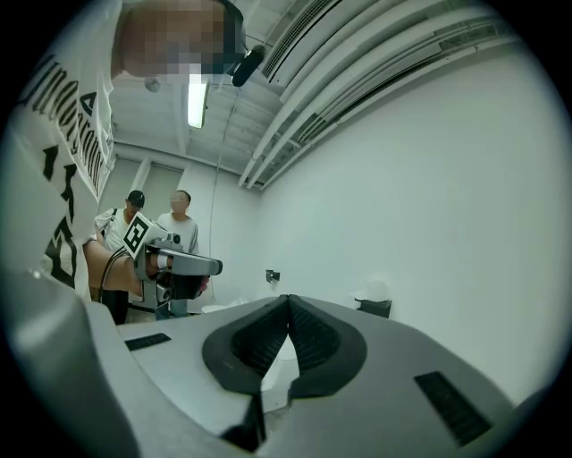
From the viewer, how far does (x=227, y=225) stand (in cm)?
236.1

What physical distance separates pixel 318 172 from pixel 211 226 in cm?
200.3

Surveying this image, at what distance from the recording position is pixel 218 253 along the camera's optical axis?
7.234 ft

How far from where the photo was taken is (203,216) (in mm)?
2171

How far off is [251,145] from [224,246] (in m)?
1.784

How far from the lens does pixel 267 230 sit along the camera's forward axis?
2.061m

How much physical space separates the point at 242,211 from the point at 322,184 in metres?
1.821

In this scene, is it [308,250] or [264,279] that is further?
[264,279]

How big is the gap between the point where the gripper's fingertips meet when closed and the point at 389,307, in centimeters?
70.3

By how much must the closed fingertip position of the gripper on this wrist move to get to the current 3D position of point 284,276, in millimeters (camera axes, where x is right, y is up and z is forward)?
(-22, -447, 1275)

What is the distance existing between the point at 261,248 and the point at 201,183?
1.688 metres

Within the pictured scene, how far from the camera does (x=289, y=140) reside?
1.389 m

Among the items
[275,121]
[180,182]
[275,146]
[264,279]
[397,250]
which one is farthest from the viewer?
[180,182]

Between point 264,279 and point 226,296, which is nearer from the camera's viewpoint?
point 264,279

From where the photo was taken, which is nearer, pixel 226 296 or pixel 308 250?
pixel 308 250

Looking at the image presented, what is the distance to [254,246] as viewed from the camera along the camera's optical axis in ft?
8.216

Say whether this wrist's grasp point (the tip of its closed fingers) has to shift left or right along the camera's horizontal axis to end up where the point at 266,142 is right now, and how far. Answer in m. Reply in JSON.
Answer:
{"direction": "left", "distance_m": 0.237}

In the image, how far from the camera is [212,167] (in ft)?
7.823

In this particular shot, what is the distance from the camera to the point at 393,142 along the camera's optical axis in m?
0.625

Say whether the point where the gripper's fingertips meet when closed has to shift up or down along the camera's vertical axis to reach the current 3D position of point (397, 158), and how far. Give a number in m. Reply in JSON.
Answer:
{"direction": "up", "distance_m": 0.472}

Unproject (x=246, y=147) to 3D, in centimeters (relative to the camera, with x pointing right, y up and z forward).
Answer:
(-67.8, 136.4, 196.4)

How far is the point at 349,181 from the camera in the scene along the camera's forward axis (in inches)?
35.52

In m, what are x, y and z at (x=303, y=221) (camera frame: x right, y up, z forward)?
(0.157, 0.082, 1.305)

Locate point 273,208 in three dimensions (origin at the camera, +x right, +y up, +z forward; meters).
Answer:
(-0.223, 0.326, 2.067)

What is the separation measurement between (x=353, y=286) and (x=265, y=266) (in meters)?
1.340

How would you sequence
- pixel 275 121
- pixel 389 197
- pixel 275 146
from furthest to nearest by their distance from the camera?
pixel 275 146
pixel 275 121
pixel 389 197

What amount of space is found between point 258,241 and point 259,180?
4.133 feet
